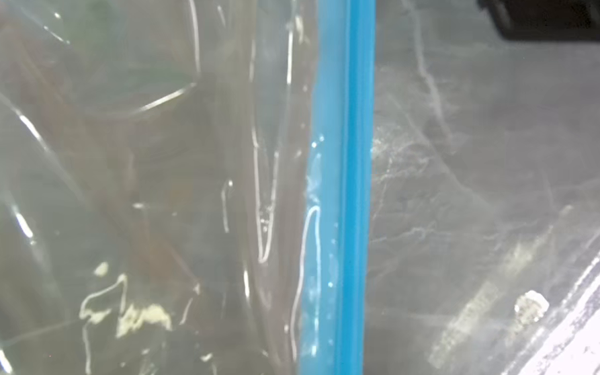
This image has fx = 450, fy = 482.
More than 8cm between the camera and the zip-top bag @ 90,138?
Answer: Yep
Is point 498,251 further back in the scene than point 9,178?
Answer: Nope
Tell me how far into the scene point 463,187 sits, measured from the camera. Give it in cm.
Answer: It's about 12.7cm away.
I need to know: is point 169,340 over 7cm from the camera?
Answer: Yep
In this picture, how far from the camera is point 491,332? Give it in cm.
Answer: That's 12.1cm.
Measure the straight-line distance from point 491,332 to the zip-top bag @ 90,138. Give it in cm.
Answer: I'd say 12.9cm.
